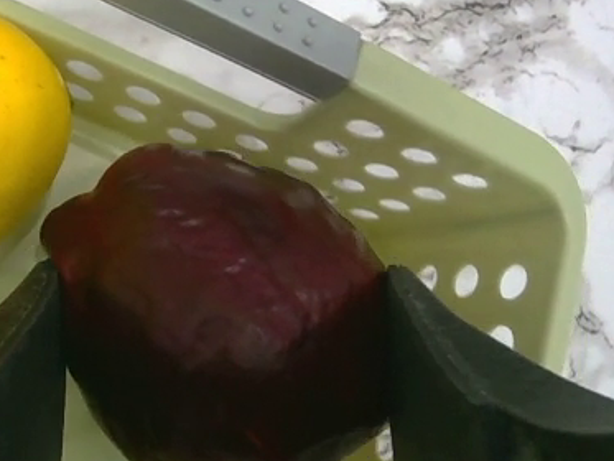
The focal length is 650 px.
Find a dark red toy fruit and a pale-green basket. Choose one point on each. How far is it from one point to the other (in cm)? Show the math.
Dark red toy fruit: at (223, 341), depth ≈ 10.6 cm
Pale-green basket: at (458, 193), depth ≈ 15.6 cm
Difference in the image plane ≈ 5.9 cm
Depth difference = 15.6 - 10.6 = 5.0 cm
Straight-line distance = √(difference in the image plane² + depth difference²) = √(5.9² + 5.0²) = 7.7 cm
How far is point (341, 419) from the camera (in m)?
0.12
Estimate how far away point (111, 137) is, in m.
0.18
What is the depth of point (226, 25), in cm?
11.8
